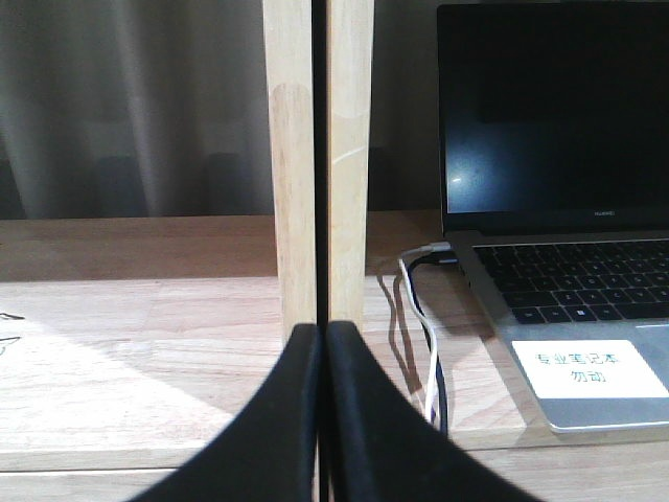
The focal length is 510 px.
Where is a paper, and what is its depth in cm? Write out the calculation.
Position in the image: (562, 368)
Edge pixels: (524, 369), (650, 369)
Size in the image = 650 - 524 = 126 px
Actual size ~ 8.0 cm
Depth = focal length * actual size / size in the image = 510 * 8.0 / 126 = 32.4 cm
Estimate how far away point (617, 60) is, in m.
0.477
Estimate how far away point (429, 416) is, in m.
0.300
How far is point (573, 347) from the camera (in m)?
0.348
